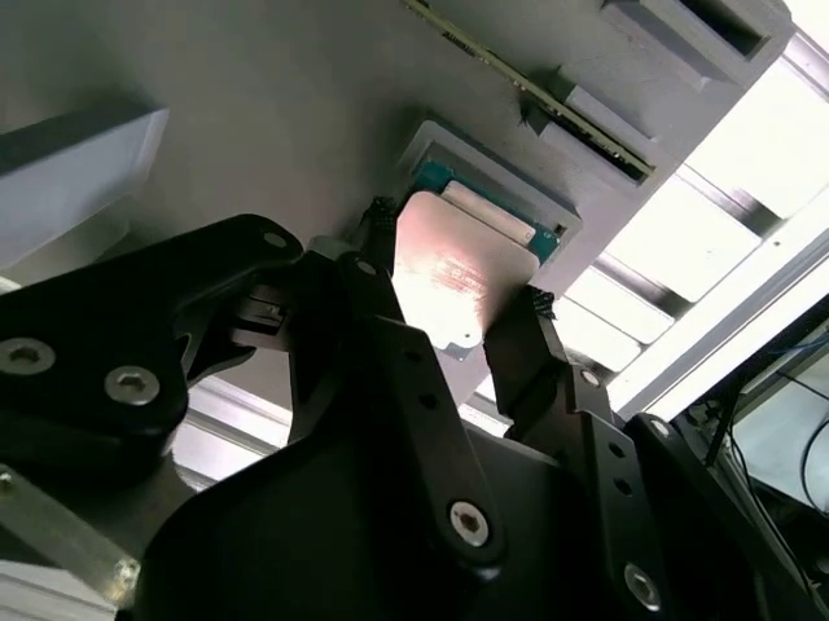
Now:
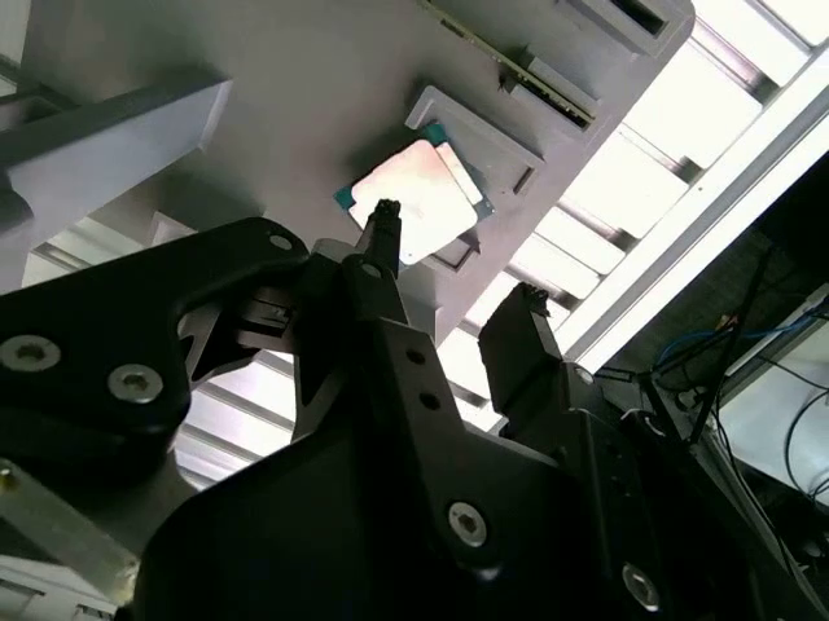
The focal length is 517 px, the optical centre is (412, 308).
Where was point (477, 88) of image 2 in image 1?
[491, 123]
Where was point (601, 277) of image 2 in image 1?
[643, 347]
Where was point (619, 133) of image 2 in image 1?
[678, 176]
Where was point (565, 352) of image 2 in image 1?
hidden
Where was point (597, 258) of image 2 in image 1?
[639, 325]
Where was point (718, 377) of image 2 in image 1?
[733, 393]
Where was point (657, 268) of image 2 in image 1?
[713, 338]
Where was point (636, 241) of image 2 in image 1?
[689, 305]
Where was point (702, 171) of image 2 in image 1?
[780, 221]
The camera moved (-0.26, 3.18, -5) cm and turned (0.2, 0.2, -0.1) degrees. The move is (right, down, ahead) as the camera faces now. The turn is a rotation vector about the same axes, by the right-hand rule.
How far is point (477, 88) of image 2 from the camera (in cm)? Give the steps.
Match in image 1: (491, 123)
Lens distortion: small
Without the rotation = (491, 123) rotated by (-0.2, -0.2, 0.1) degrees = (489, 125)
Parallax in y = 125 - 88 = 37 px
Pixels from centre = 125 - 308 = -183 px
Depth = (focal length * move down - pixels from centre * move ahead) / parallax = (517 * 3.18 - (-183) * (-5)) / 37 = (1644.06 - 915) / 37 = 729.06 / 37 = 19.7 cm
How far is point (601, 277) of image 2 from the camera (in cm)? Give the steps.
Match in image 1: (643, 347)
Lens distortion: small
Without the rotation = (643, 347) rotated by (-0.2, -0.2, 0.1) degrees = (641, 349)
Parallax in y = 349 - 277 = 72 px
Pixels from centre = 349 - 308 = 41 px
Depth = (focal length * move down - pixels from centre * move ahead) / parallax = (517 * 3.18 - 41 * (-5)) / 72 = (1644.06 - (-205)) / 72 = 1849.06 / 72 = 25.7 cm
